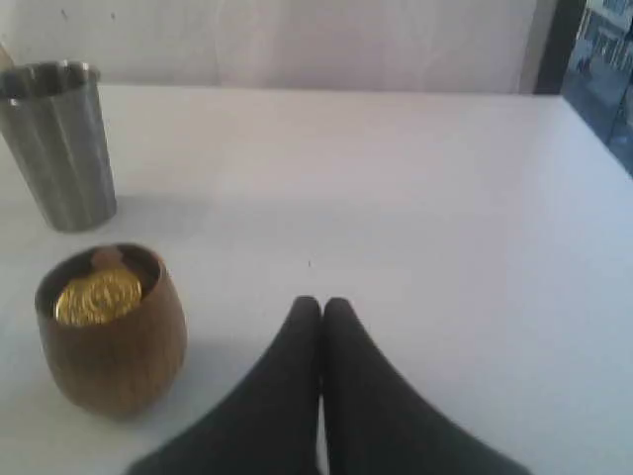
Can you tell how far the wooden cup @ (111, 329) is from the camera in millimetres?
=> 241 mm
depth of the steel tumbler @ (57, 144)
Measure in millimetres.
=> 390 mm
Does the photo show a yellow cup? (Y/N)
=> N
